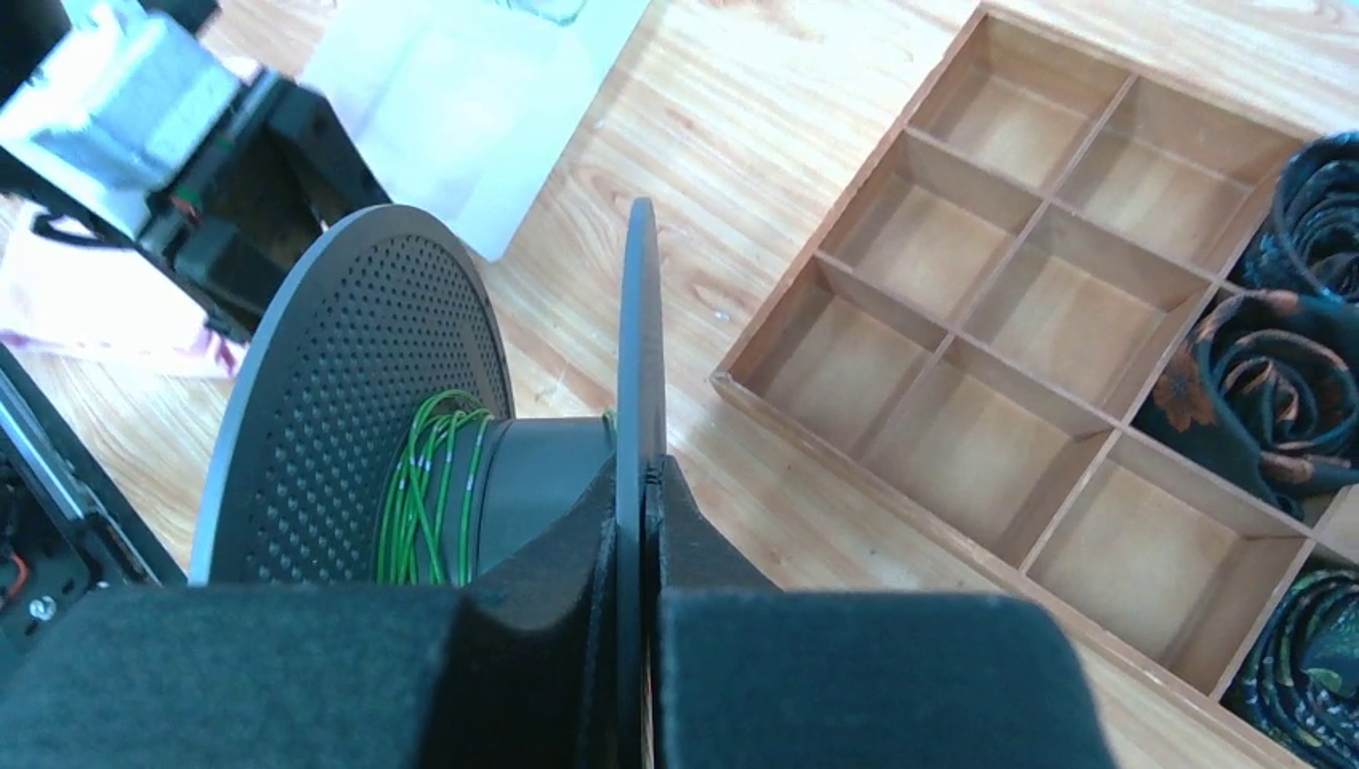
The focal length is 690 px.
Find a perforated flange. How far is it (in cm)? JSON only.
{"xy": [380, 335], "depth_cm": 16.2}
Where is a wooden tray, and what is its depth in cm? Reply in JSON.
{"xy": [975, 257], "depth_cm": 39.0}
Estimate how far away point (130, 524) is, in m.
0.477
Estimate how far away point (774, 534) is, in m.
0.382
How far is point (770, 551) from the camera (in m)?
0.380
